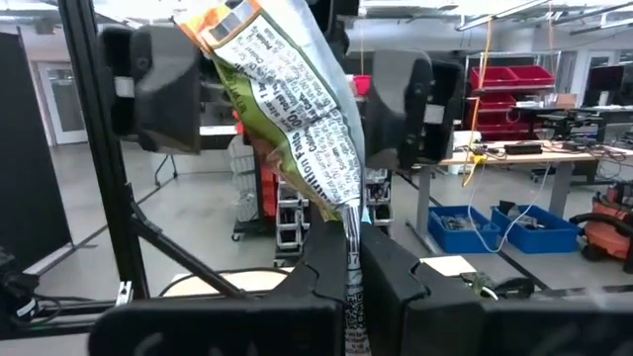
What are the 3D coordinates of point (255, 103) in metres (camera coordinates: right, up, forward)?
(-0.020, 0.024, 0.103)

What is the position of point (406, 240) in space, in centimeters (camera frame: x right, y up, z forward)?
(73.7, -50.6, 264.6)

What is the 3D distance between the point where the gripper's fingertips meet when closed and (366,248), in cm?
2.5

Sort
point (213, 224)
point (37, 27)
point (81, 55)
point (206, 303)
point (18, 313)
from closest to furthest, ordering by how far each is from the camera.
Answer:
1. point (206, 303)
2. point (81, 55)
3. point (18, 313)
4. point (213, 224)
5. point (37, 27)

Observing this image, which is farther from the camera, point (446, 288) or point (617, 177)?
point (617, 177)

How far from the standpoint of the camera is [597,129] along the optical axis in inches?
129.57

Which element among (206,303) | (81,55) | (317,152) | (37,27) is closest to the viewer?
(206,303)

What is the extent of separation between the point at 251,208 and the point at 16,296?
2167 mm

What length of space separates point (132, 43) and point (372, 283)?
0.489 feet

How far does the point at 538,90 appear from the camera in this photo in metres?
4.303

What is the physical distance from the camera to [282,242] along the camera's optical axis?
2293 millimetres

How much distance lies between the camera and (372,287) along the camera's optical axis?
7.9 cm

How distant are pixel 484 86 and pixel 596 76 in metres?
1.190

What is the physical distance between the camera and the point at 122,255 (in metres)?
0.576

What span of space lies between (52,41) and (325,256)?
5.677m

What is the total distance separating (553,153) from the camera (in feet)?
7.625

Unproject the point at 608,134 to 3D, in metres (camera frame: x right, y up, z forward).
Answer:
(3.120, 0.479, 3.399)

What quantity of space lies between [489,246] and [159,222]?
2.874 metres

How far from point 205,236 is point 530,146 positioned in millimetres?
2702

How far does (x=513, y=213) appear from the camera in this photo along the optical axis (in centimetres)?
271.9

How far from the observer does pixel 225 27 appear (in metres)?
0.103

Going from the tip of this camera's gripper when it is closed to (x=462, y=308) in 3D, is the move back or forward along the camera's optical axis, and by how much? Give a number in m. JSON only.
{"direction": "back", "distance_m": 0.068}

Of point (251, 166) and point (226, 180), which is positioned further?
point (226, 180)

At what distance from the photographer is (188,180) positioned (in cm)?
439.2

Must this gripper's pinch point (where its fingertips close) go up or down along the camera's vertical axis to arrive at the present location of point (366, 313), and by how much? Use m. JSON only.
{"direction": "down", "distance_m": 0.018}

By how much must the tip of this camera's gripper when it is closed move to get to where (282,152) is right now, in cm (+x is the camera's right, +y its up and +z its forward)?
(-2.2, 2.7, -0.5)

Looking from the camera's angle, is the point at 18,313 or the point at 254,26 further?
the point at 18,313
